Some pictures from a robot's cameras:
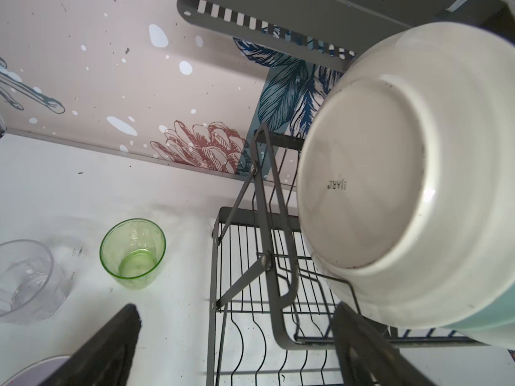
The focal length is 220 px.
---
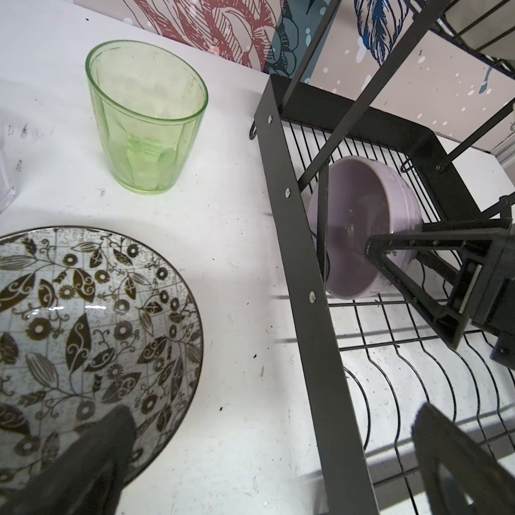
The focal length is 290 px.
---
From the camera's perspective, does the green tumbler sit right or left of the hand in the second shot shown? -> left
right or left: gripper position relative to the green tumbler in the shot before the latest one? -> right
